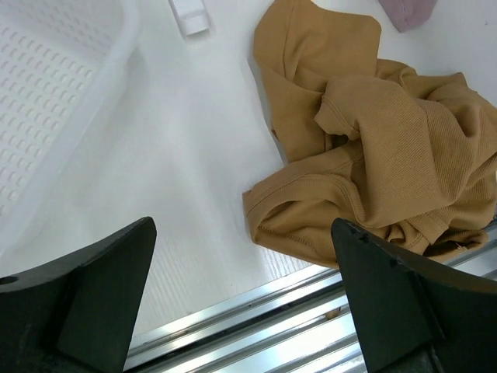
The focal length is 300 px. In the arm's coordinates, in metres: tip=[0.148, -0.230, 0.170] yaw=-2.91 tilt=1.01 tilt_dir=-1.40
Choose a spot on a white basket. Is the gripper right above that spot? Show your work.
White basket: at (66, 50)
Going straight down, the gripper lands at: (233, 229)
Error right in the picture ≈ -0.176 m
Error up in the picture ≈ 0.181 m
Picture right, in the arm's axes = (cos(yaw), sin(yaw)) = (cos(-2.91), sin(-2.91)) = (-0.973, -0.230)
Picture up, in the arm's axes = (-sin(yaw), cos(yaw)) = (0.230, -0.973)
Move = error right · picture right + error up · picture up = -0.176 · (-0.973, -0.230) + 0.181 · (0.230, -0.973) = (0.213, -0.136) m
Goal = tip + move = (0.148, -0.230) + (0.213, -0.136) = (0.361, -0.366) m
Distance to move = √(0.213² + (-0.136)²) = 0.253 m
Lined up (within 0.02 m)? 0.253 ≥ 0.02, so no
